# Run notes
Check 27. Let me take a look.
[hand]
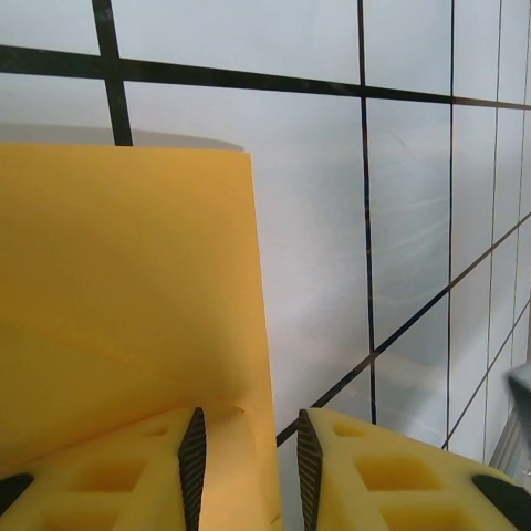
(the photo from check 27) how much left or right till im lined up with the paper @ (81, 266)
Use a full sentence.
The left-right offset of the paper @ (81, 266) with respect to the end effector is 2.9 cm to the left.

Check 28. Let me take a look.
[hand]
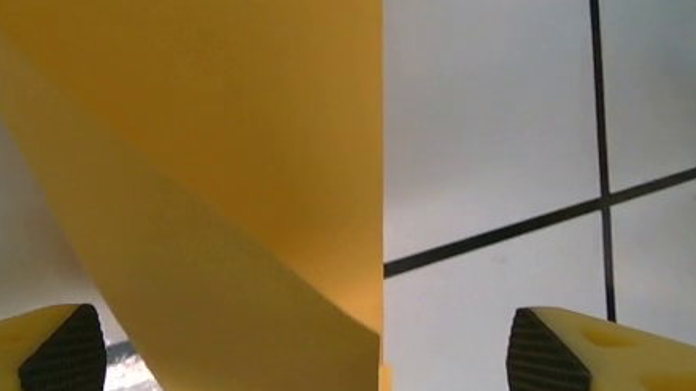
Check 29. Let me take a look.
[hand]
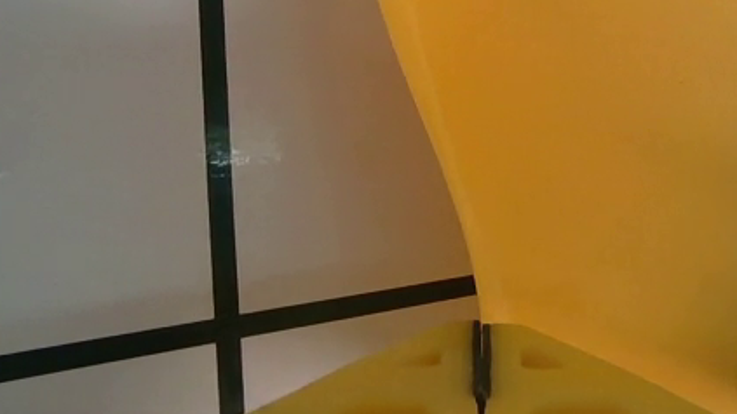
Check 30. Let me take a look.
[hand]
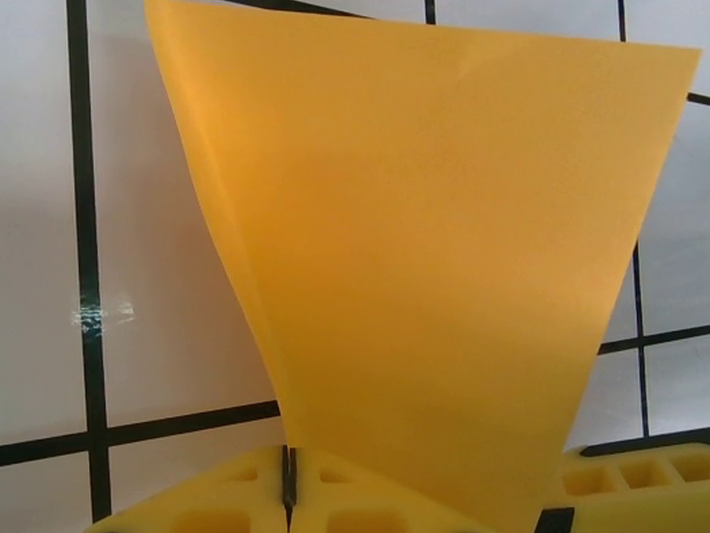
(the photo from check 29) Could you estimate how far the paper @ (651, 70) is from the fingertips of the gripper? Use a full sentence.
From the end effector fingertips to the paper @ (651, 70) it is 5.6 cm.

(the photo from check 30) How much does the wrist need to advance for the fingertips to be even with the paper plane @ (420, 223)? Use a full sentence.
The approach-axis offset between the TCP and the paper plane @ (420, 223) is 5.2 cm.

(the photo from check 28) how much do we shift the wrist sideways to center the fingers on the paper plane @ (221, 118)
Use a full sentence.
Seen from the wrist camera, the paper plane @ (221, 118) is offset from the fingertips by 1.7 cm to the left.

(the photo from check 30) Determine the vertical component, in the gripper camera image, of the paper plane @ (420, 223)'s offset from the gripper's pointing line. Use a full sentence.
On the wrist cam picture, the paper plane @ (420, 223) is away from where the fingers aim, vertically, by 2.8 cm up.

